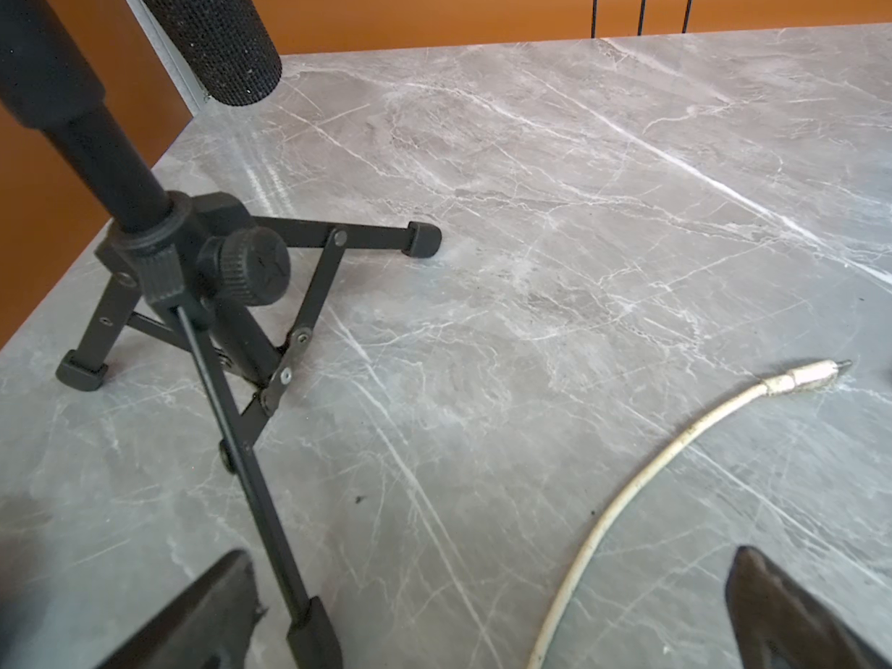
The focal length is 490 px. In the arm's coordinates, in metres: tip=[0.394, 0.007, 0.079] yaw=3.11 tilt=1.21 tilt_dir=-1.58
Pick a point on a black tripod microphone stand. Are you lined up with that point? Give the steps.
Black tripod microphone stand: pixel (205, 263)
Going straight down, the gripper lands at: (509, 640)
Error right in the picture ≈ -0.077 m
Error up in the picture ≈ 0.070 m
Picture right, in the arm's axes = (cos(yaw), sin(yaw)) = (cos(3.11), sin(3.11)) = (-1.000, 0.032)
Picture up, in the arm's axes = (-sin(yaw), cos(yaw)) = (-0.032, -1.000)
Move = error right * picture right + error up * picture up = -0.077 * (-1.000, 0.032) + 0.070 * (-0.032, -1.000) = (0.075, -0.072) m
Target = tip + move = (0.394, 0.007) + (0.075, -0.072) = (0.469, -0.065) m
Length of the move = sqrt(0.075^2 + (-0.072)^2) = 0.104 m
Lined up (within 0.02 m)? 0.104 >= 0.02, so no
